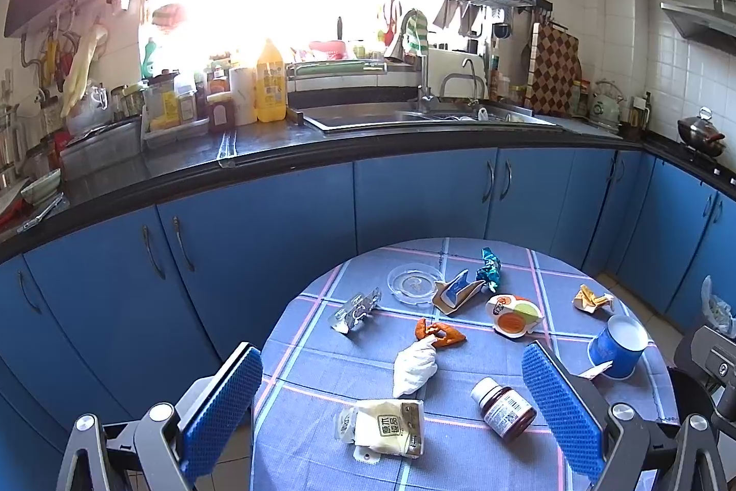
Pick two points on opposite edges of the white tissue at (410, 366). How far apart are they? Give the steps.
Physical span ~ 4.8 cm
Edges: (394, 366), (437, 367)
Span in the image = sqrt((437 - 394)**2 + (367 - 366)**2) = 43 px
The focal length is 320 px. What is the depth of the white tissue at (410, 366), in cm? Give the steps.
Distance from the camera = focal length * physical span / span in the image = 320 * 4.8 / 43 = 35.7 cm
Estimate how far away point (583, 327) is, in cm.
41.1
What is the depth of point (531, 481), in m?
0.23
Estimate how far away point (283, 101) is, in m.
0.75
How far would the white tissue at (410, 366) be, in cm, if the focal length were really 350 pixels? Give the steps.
Distance from the camera = focal length * physical span / span in the image = 350 * 4.8 / 43 = 39.1 cm
